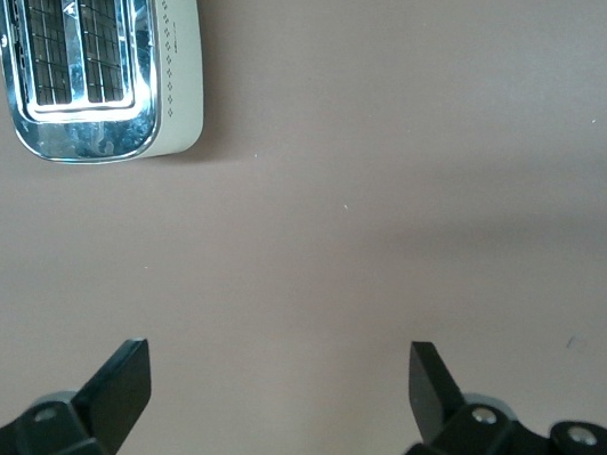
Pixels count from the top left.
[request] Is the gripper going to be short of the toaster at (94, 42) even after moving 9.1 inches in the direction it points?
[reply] yes
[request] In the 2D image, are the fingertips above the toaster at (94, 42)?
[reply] No.
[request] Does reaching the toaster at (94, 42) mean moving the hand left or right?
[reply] Left, I think.
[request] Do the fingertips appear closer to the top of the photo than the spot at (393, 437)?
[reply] Yes.
